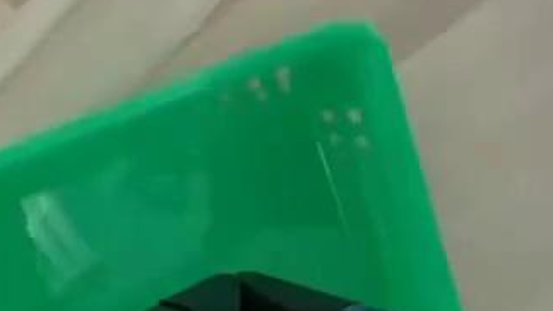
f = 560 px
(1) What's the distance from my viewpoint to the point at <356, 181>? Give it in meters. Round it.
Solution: about 0.19 meters
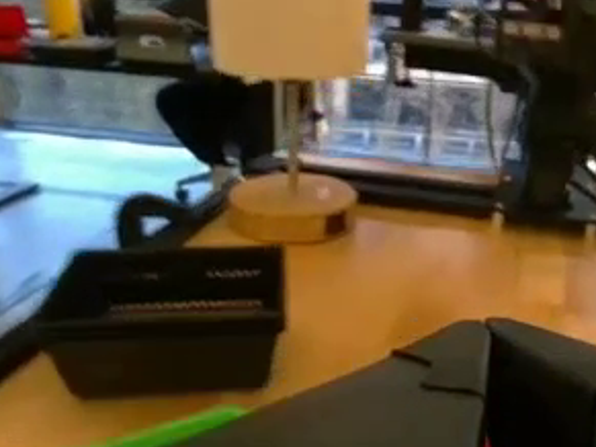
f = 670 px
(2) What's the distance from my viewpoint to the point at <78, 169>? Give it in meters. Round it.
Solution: about 3.91 meters
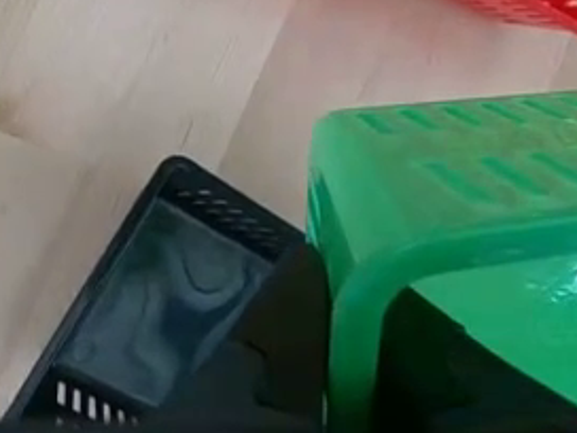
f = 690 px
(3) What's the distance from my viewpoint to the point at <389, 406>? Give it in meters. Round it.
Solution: about 0.07 meters
